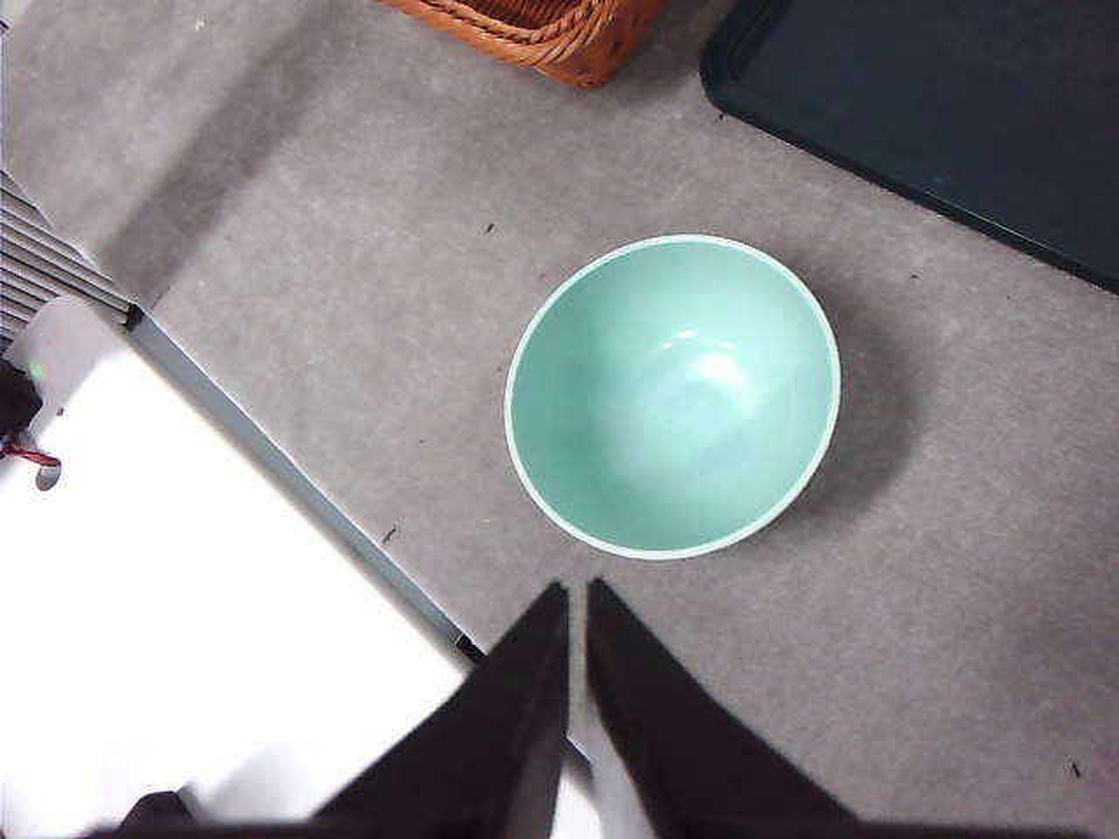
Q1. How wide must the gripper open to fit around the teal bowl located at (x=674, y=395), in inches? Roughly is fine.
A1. It's about 5 in across.

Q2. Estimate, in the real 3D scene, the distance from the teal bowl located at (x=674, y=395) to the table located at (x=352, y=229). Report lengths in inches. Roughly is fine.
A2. About 8 in apart.

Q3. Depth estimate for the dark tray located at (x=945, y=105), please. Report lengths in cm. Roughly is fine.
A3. Looks like 33 cm.

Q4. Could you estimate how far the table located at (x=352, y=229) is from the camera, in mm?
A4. It's 426 mm away.

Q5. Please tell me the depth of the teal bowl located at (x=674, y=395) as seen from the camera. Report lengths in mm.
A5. The teal bowl located at (x=674, y=395) sits about 329 mm away.

